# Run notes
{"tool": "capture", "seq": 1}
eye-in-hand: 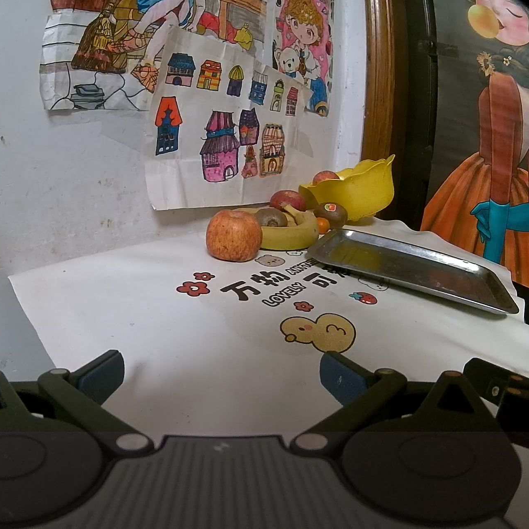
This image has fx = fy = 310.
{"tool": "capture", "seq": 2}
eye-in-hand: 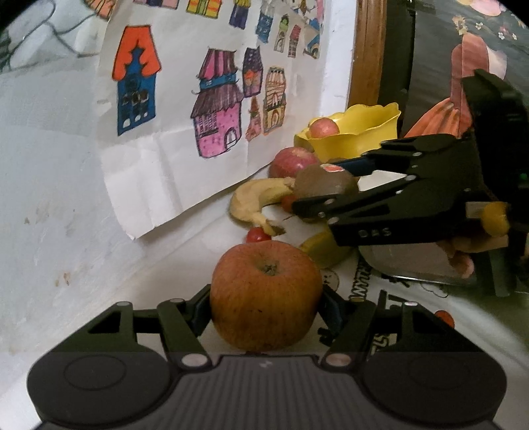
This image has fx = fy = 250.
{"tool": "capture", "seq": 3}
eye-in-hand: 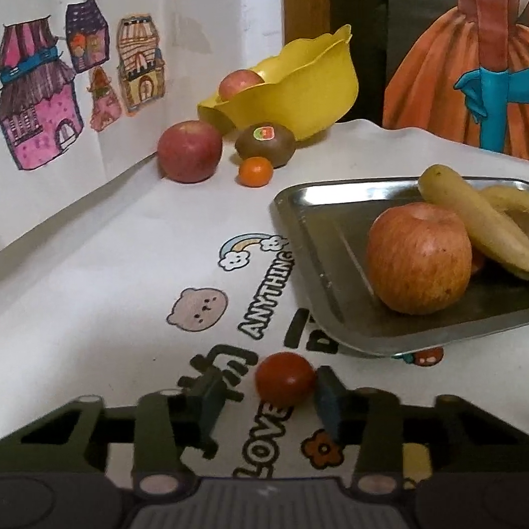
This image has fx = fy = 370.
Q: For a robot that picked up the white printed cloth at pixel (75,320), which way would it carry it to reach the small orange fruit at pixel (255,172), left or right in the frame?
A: right
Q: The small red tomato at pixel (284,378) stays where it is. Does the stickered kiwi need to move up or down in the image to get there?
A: down
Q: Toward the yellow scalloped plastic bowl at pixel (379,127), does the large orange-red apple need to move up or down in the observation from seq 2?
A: up
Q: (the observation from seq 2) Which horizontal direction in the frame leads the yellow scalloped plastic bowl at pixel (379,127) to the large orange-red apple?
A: left
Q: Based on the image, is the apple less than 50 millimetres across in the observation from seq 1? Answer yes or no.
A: No
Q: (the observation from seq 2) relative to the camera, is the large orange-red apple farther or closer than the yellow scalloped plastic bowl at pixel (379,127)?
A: closer
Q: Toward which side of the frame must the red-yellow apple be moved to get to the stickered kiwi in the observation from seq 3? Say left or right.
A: left
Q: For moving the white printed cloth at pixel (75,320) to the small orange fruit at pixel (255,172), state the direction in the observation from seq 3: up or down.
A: up
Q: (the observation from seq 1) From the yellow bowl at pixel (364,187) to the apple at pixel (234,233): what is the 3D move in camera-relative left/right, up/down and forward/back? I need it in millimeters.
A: 258 to the left / 123 down / 174 back
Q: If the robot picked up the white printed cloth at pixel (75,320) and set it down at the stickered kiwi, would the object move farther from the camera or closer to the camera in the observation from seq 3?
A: farther
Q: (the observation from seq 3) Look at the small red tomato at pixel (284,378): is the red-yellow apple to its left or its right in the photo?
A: right
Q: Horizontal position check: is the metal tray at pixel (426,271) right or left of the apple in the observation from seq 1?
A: right
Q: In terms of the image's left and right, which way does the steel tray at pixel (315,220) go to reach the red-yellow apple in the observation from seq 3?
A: right
